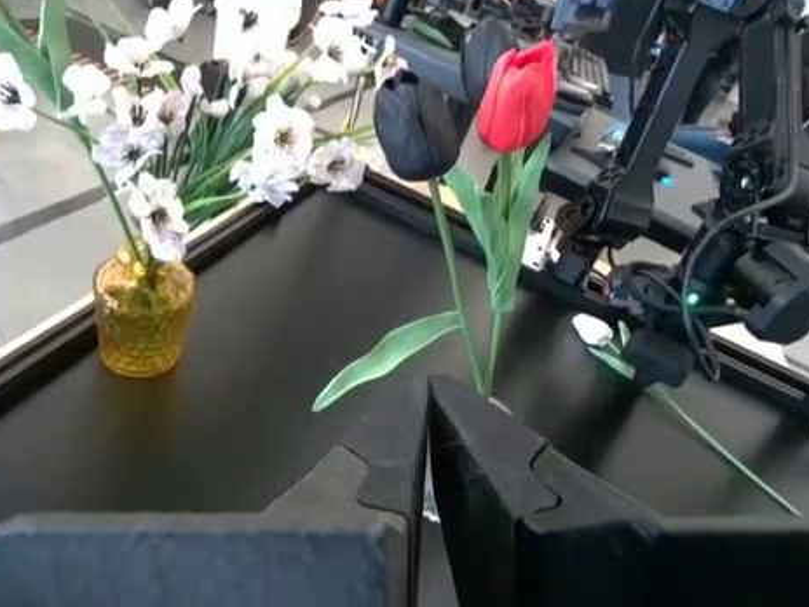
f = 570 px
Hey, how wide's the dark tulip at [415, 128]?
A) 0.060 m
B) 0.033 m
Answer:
B
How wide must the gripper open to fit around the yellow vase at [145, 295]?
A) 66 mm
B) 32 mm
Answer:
A
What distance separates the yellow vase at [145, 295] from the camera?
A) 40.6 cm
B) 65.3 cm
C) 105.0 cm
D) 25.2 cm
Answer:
A
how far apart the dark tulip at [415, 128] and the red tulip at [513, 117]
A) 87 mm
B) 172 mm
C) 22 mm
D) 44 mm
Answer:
D
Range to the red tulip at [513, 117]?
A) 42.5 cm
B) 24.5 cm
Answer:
B
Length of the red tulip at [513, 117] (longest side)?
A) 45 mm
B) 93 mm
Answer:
A
